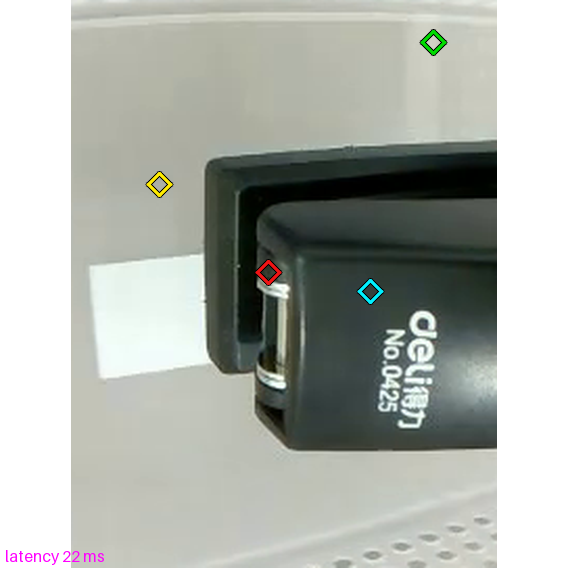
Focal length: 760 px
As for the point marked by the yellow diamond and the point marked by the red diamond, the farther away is the point marked by the yellow diamond.
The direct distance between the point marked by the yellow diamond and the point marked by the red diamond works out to 13.4 cm.
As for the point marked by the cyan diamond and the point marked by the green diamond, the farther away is the point marked by the green diamond.
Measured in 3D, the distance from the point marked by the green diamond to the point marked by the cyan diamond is 17.8 cm.
